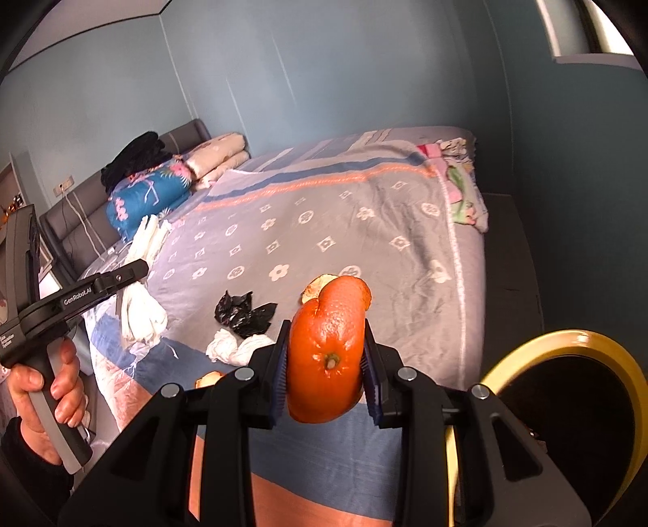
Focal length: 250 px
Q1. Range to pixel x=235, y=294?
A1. 50.9 centimetres

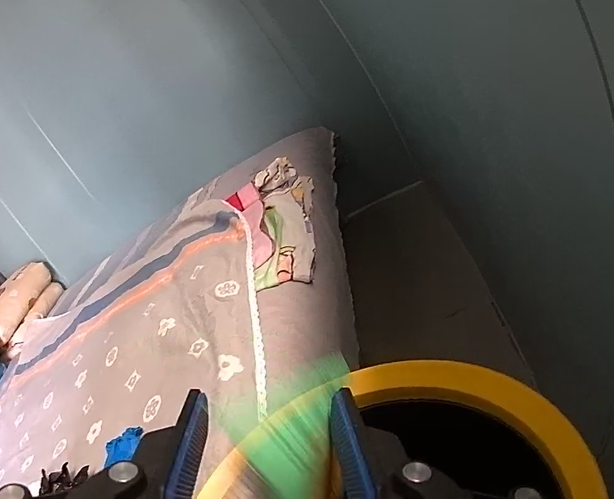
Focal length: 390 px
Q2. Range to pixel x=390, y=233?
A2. 150.1 centimetres

